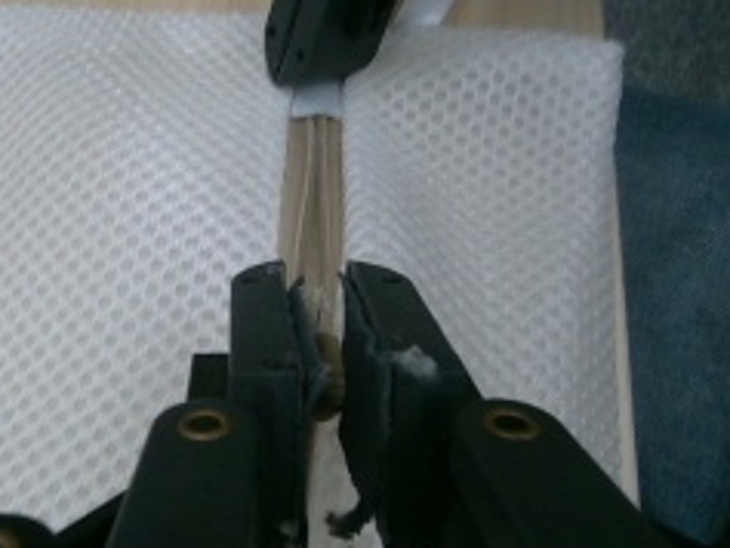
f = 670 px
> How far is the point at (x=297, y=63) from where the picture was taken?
approx. 15 cm
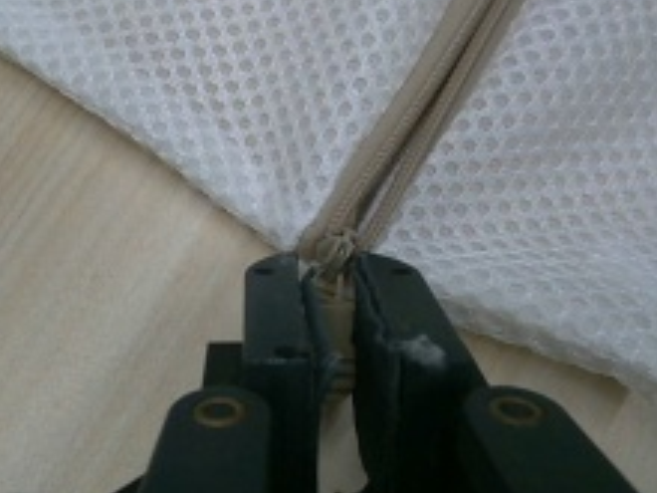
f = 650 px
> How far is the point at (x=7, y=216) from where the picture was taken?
approx. 13 cm
